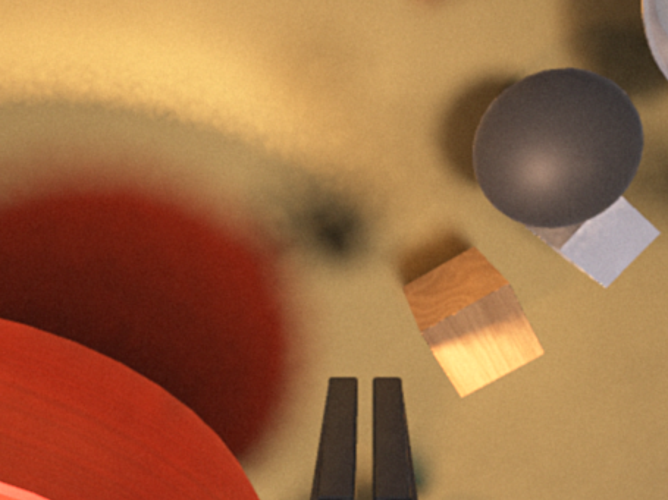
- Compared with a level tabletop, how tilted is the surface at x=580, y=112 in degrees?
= 36
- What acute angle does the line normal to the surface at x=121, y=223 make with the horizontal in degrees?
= 90
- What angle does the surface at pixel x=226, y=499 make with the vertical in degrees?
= 6
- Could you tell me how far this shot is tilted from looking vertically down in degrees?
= 22
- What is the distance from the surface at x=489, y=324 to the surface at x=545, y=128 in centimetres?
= 7.3
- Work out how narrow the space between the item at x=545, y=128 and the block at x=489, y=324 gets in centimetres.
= 2.0
